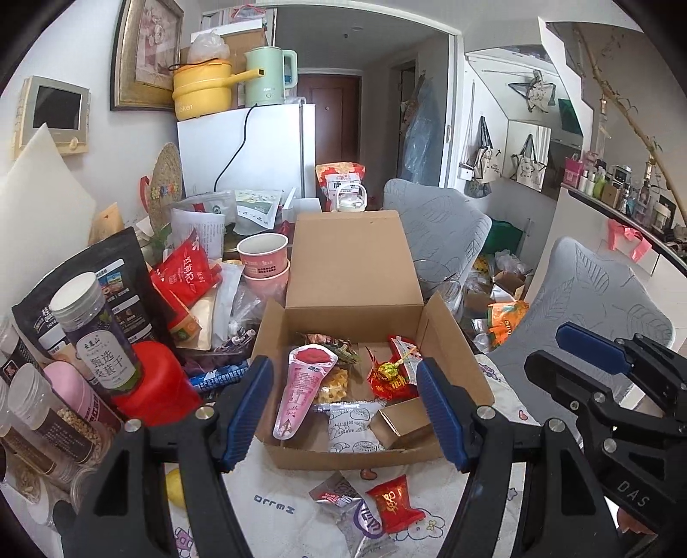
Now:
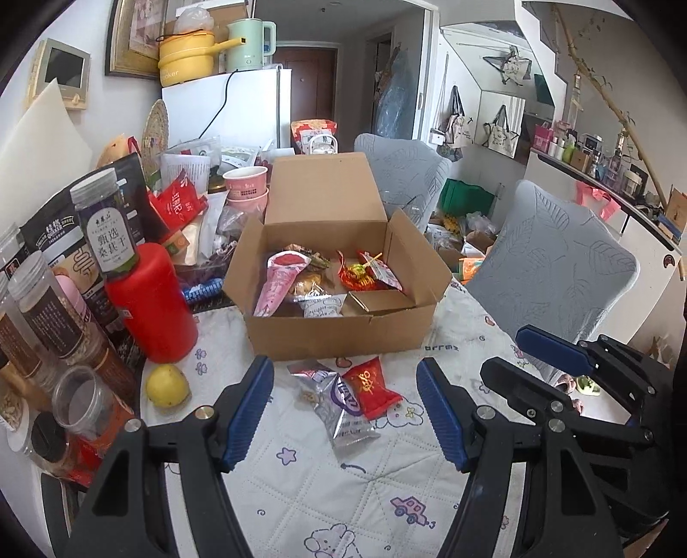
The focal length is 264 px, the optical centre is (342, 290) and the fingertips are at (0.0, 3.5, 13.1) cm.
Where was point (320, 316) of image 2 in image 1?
[346, 433]
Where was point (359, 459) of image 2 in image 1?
out of view
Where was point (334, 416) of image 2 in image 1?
[355, 539]
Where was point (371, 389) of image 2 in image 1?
[394, 510]
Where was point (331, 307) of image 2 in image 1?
[358, 424]
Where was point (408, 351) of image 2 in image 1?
[437, 460]
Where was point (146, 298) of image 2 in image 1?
[153, 413]
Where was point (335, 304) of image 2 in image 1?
[363, 420]
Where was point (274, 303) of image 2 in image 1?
[296, 418]
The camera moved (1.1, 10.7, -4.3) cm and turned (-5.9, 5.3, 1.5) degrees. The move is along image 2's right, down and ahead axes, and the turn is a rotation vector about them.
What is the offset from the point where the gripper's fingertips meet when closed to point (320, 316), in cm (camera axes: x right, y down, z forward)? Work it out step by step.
Match in image 1: (346, 433)
Lens distortion: too large to triangulate
Estimated depth ≈ 34.4 cm
Right of the camera = (x − centre x) × depth ÷ focal length = (320 − 342) × 34.4 ÷ 264 = -2.9 cm
Down from the camera = (y − centre y) × depth ÷ focal length = (316 − 290) × 34.4 ÷ 264 = 3.4 cm
From the fingertips = (right, down, depth) − fingertips = (-2.9, 3.4, 34.4) − (0.0, 3.5, 13.1) = (-2.9, -0.1, 21.3) cm
Would the fingertips close on that exact spot? no
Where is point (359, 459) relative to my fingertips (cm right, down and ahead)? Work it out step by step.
Match in image 1: out of view, so can't triangulate
Estimated depth ≈ 23.9 cm
Right of the camera ≈ 1.8 cm
Down from the camera ≈ 18.0 cm
From the fingertips = (right, down, depth) − fingertips = (1.8, 18.0, 23.9) − (0.0, 3.5, 13.1) = (1.8, 14.5, 10.8) cm
Would the fingertips close on that exact spot? no
